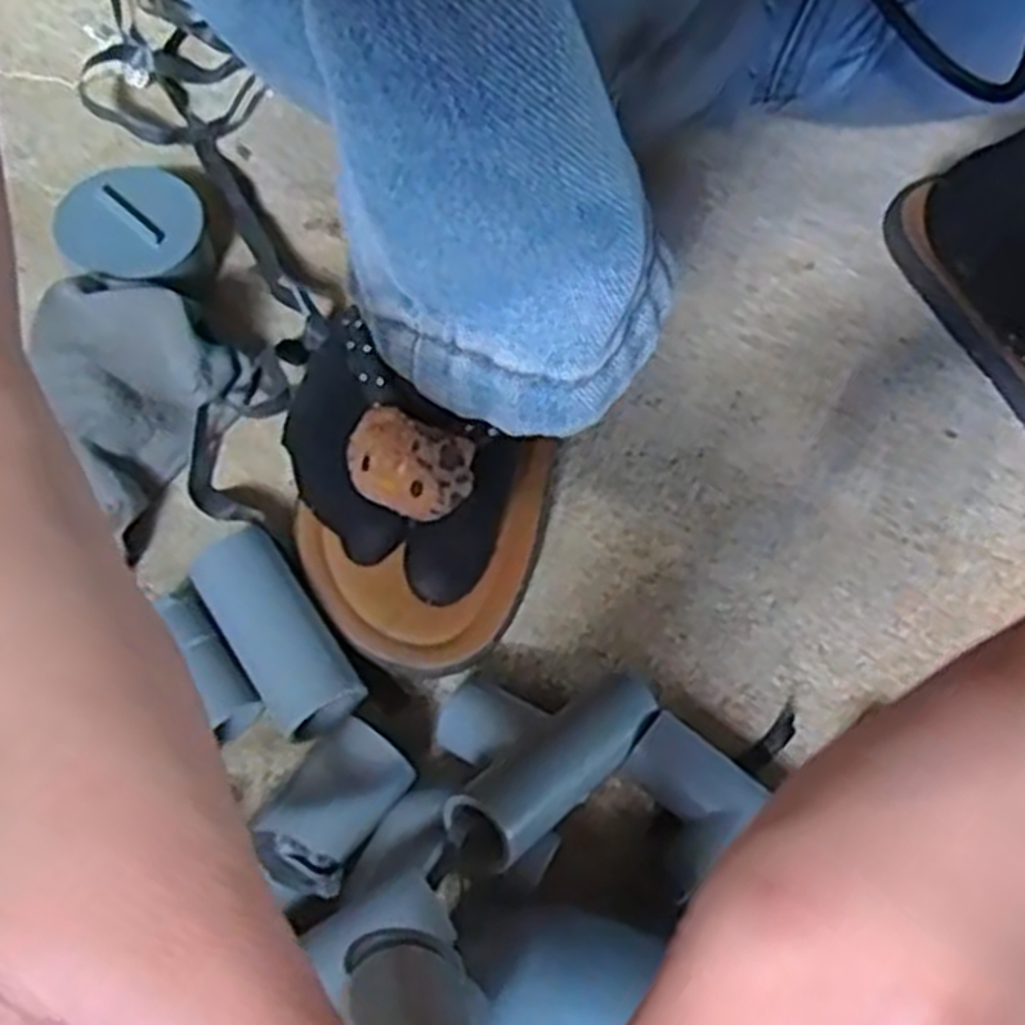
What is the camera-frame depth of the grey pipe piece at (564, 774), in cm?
36.8
